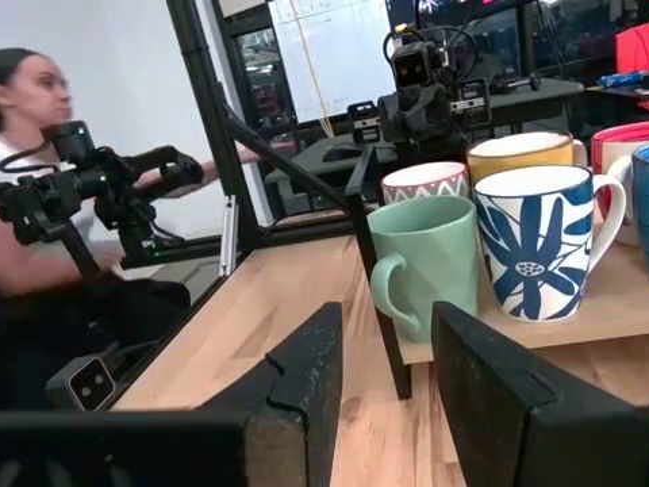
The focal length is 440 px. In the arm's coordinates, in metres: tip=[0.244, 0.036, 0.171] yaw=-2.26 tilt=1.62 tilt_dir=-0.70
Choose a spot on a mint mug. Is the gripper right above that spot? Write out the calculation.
Mint mug: pixel (415, 272)
Going straight down, the gripper lands: below the image
Offset right in the image ≈ 0.022 m
Offset up in the image ≈ 0.196 m
Image right, in the arm's axes = (cos(yaw), sin(yaw)) = (cos(-2.26), sin(-2.26)) = (-0.636, -0.772)
Image up, in the arm's axes = (-sin(yaw), cos(yaw)) = (0.772, -0.636)
Move = offset right × image right + offset up × image up = 0.022 × (-0.636, -0.772) + 0.196 × (0.772, -0.636) = (0.137, -0.142) m
Target = tip + move = (0.244, 0.036) + (0.137, -0.142) = (0.381, -0.106) m
Length of the move = √(0.137² + (-0.142)²) = 0.197 m
Lined up (within 0.02 m)? 0.197 ≥ 0.02, so no
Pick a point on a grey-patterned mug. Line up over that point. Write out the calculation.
Grey-patterned mug: pixel (433, 177)
Going straight down, the gripper lands: below the image
Offset right in the image ≈ 0.064 m
Offset up in the image ≈ 0.334 m
Image right, in the arm's axes = (cos(yaw), sin(yaw)) = (cos(-2.26), sin(-2.26)) = (-0.636, -0.772)
Image up, in the arm's axes = (-sin(yaw), cos(yaw)) = (0.772, -0.636)
Move = offset right × image right + offset up × image up = 0.064 × (-0.636, -0.772) + 0.334 × (0.772, -0.636) = (0.217, -0.262) m
Target = tip + move = (0.244, 0.036) + (0.217, -0.262) = (0.461, -0.226) m
Length of the move = √(0.217² + (-0.262)²) = 0.340 m
Already lined up (within 0.02 m)? 0.340 ≥ 0.02, so no
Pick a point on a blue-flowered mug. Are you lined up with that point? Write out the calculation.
Blue-flowered mug: pixel (536, 200)
Going straight down, the gripper lands: below the image
Offset right in the image ≈ 0.109 m
Offset up in the image ≈ 0.193 m
Image right, in the arm's axes = (cos(yaw), sin(yaw)) = (cos(-2.26), sin(-2.26)) = (-0.636, -0.772)
Image up, in the arm's axes = (-sin(yaw), cos(yaw)) = (0.772, -0.636)
Move = offset right × image right + offset up × image up = 0.109 × (-0.636, -0.772) + 0.193 × (0.772, -0.636) = (0.080, -0.207) m
Target = tip + move = (0.244, 0.036) + (0.080, -0.207) = (0.324, -0.171) m
Length of the move = √(0.080² + (-0.207)²) = 0.222 m
Lined up (within 0.02 m)? 0.222 ≥ 0.02, so no
